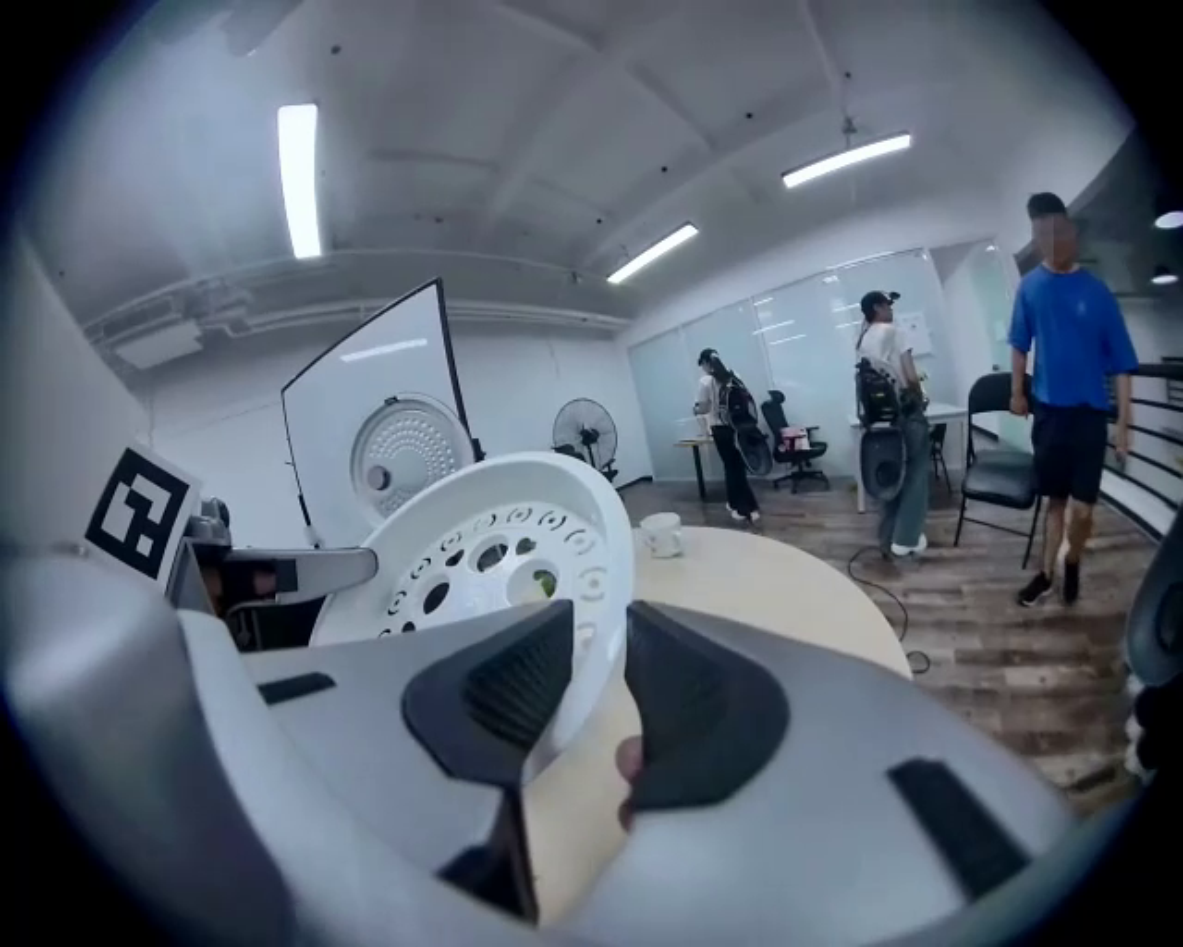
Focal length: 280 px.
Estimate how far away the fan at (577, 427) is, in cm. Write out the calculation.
Physical span: about 71.5 cm
Endpoints: (556, 416), (616, 448)
Span in the image = sqrt((616 - 556)^2 + (448 - 416)^2) = 68 px
Depth = focal length * physical span / span in the image = 280 * 71.5 / 68 = 294.4 cm
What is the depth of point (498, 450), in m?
3.30
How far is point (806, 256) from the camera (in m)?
2.33
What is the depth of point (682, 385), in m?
4.00
